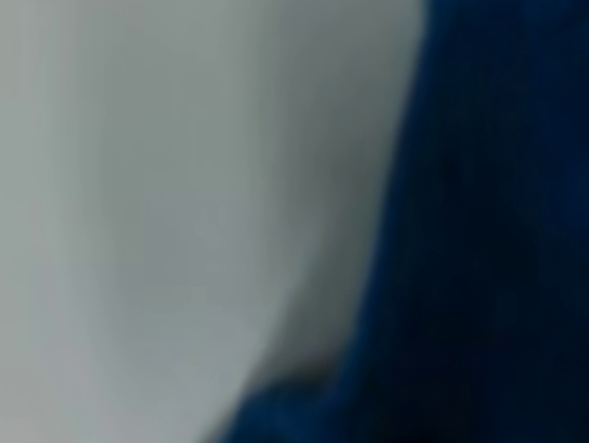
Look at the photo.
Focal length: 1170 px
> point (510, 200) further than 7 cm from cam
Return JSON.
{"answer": true}
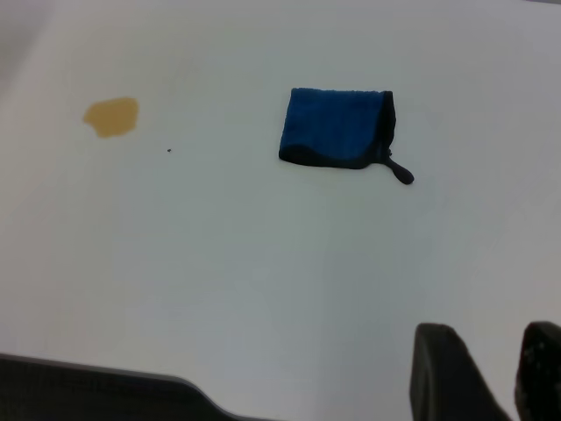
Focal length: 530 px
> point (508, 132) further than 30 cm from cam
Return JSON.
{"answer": true}
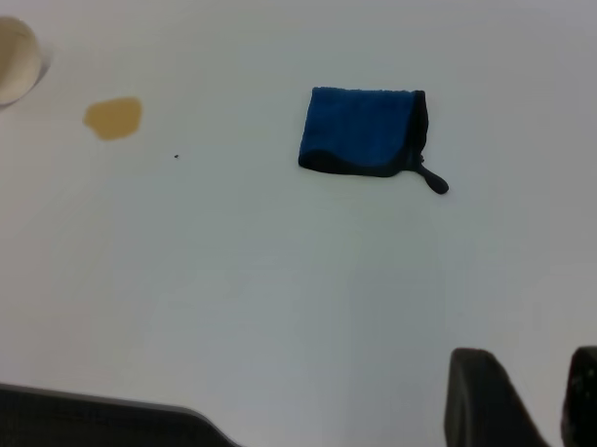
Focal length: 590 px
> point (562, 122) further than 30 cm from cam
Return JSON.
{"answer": true}
